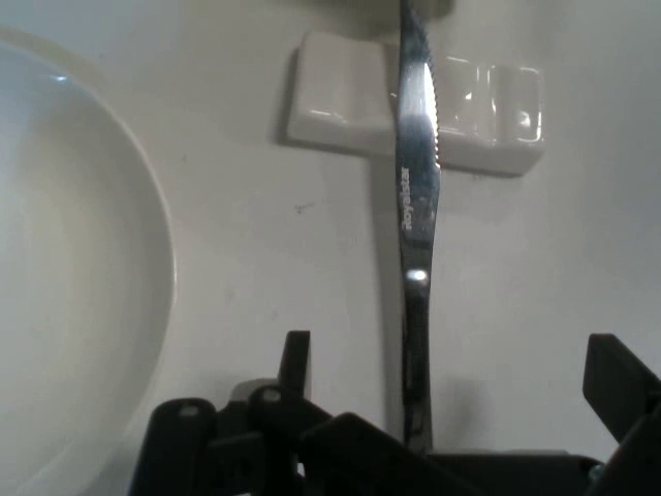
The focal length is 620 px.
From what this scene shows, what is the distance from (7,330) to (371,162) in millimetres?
151

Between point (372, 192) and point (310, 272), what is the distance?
0.043 m

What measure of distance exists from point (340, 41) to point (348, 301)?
4.11 inches

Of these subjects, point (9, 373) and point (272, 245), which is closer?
point (9, 373)

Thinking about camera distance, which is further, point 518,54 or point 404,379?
point 518,54

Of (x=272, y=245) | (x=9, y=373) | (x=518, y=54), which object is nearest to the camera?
(x=9, y=373)

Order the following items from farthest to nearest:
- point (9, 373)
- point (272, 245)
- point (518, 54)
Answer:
point (518, 54) > point (272, 245) > point (9, 373)

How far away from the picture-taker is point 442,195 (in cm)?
26.2

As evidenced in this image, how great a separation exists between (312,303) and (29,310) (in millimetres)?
102

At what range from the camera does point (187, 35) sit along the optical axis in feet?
0.869

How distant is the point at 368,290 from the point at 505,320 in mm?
57

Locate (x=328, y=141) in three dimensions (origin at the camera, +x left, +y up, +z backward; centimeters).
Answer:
(0.1, 4.3, -25.4)

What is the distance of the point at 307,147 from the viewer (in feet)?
0.851

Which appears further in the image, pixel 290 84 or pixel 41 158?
pixel 290 84

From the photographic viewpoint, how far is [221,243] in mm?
246

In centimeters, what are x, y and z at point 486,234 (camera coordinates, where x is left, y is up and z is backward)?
(-6.5, 0.5, -25.9)

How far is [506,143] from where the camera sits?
0.248m

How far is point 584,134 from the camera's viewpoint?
27.6cm

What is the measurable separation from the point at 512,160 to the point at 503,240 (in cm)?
3.3

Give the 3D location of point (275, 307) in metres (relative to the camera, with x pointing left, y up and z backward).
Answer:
(0.022, -0.023, -0.242)

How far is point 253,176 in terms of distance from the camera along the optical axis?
25.4 cm

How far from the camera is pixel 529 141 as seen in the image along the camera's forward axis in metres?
0.248

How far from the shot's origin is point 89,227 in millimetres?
231
